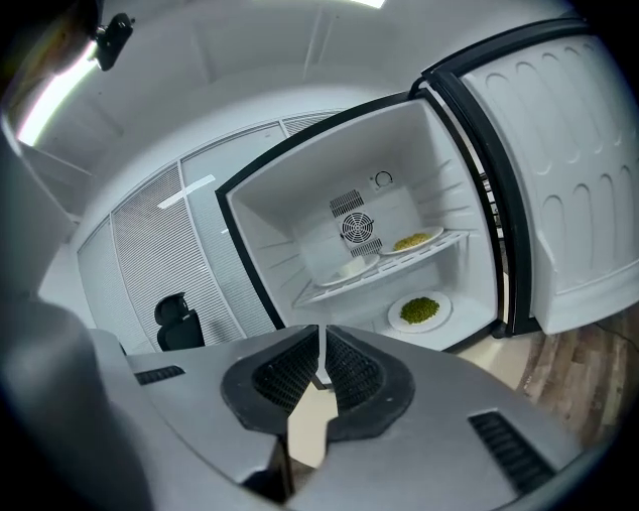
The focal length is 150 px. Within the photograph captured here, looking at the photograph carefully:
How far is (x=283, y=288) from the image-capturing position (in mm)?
284

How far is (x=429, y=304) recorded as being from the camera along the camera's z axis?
307mm

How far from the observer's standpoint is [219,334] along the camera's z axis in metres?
1.128

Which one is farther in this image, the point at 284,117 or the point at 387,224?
the point at 284,117

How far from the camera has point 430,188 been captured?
0.850 feet

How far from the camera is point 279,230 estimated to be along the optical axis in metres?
0.365

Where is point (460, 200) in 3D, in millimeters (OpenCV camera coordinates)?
(238, -93, 192)

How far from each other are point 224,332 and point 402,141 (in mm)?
1622

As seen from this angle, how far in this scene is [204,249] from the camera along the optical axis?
113.1 centimetres

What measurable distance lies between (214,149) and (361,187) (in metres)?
1.649

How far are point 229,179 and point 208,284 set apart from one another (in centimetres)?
125.5

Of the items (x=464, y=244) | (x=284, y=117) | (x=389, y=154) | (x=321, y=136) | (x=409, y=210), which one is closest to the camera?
(x=321, y=136)

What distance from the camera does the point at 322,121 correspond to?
0.599 ft

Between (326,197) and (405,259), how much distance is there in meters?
0.267

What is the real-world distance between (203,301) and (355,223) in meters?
1.408

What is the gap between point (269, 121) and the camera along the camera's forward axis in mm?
1234

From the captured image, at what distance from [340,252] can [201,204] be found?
140.7 cm

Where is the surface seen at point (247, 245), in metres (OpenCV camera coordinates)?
(-0.122, -0.017, 0.243)

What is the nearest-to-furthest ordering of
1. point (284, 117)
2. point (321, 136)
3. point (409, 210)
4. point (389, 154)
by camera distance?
point (321, 136)
point (389, 154)
point (409, 210)
point (284, 117)

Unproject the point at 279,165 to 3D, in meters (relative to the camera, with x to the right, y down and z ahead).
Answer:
(-0.063, -0.142, 0.216)

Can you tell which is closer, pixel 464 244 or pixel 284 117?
pixel 464 244

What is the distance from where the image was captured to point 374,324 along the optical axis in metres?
0.363

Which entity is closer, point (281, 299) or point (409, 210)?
point (281, 299)
